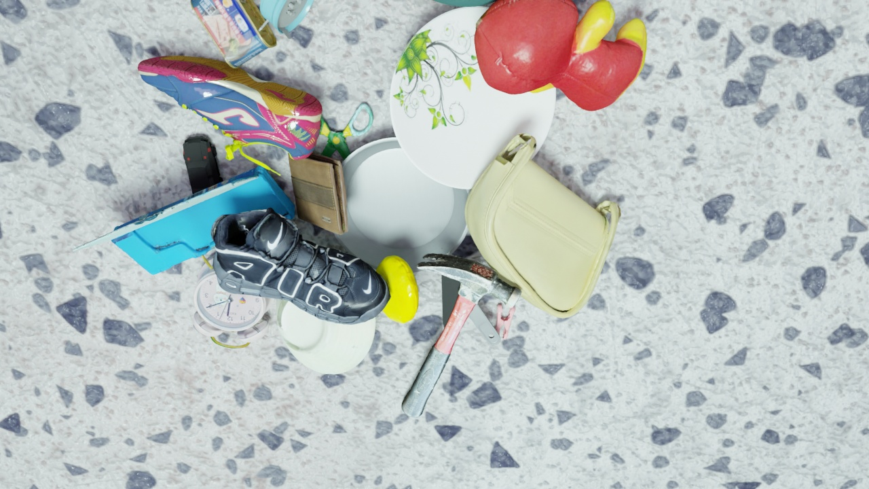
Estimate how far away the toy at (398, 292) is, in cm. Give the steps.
Opposite edges: (393, 255), (404, 323)
Physical span ≈ 9.5 cm
Span in pixels = sqrt((404 - 393)^2 + (323 - 255)^2) = 69 px
Focal length ≈ 620 px
Depth = focal length * physical span / span in pixels = 620 * 9.5 / 69 = 85.4 cm
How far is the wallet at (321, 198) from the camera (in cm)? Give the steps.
Opposite edges: (313, 154), (325, 230)
Physical span ≈ 10.4 cm
Span in pixels = sqrt((325 - 313)^2 + (230 - 154)^2) = 77 px
Depth = focal length * physical span / span in pixels = 620 * 10.4 / 77 = 83.7 cm
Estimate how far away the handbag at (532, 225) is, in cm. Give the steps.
Opposite edges: (476, 180), (599, 276)
Physical span ≈ 21.3 cm
Span in pixels = sqrt((599 - 476)^2 + (276 - 180)^2) = 156 px
Depth = focal length * physical span / span in pixels = 620 * 21.3 / 156 = 84.7 cm
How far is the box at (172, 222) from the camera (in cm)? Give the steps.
Opposite edges: (75, 250), (267, 172)
Physical span ≈ 28.2 cm
Span in pixels = sqrt((267 - 75)^2 + (250 - 172)^2) = 207 px
Depth = focal length * physical span / span in pixels = 620 * 28.2 / 207 = 84.5 cm
